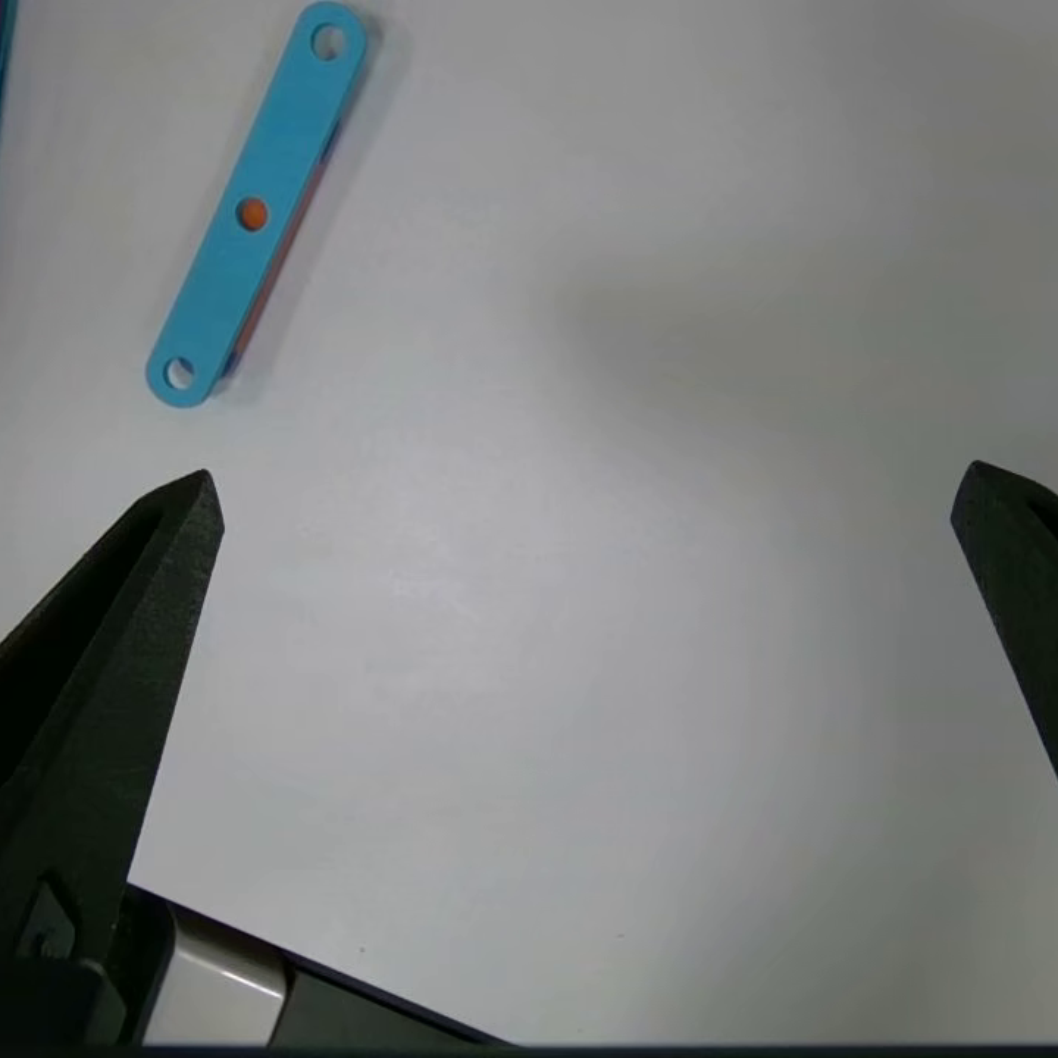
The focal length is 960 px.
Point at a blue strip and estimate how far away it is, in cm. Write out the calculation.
Position in the image: (301, 112)
Edges: (225, 191), (291, 220)
Apparent size = √((291 - 225)² + (220 - 191)²) = 72 px
True size ≈ 2.0 cm
Depth = focal length × true size / apparent size = 960 × 2.0 / 72 = 26.7 cm
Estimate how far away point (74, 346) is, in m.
0.295
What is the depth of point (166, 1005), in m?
0.403
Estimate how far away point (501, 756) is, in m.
0.303
